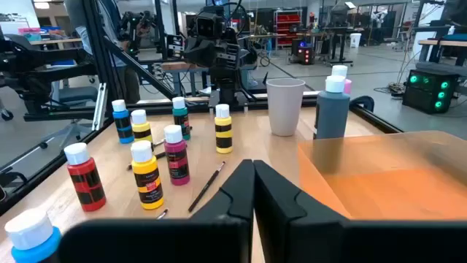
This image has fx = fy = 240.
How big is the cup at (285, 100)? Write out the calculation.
Real span ≈ 14.0 cm
Edge pixels: (285, 78), (285, 136)
Apparent span = 136 - 78 = 58 px
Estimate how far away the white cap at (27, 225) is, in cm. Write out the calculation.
Real span ≈ 3.1 cm
Edge pixels: (21, 213), (37, 245)
Apparent span = sqrt((37 - 21)^2 + (245 - 213)^2) = 36 px
Distance = focal length * real span / apparent span = 240 * 3.1 / 36 = 20.7 cm
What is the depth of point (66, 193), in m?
0.39
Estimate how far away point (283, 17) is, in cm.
532.6
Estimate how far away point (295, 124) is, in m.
0.55
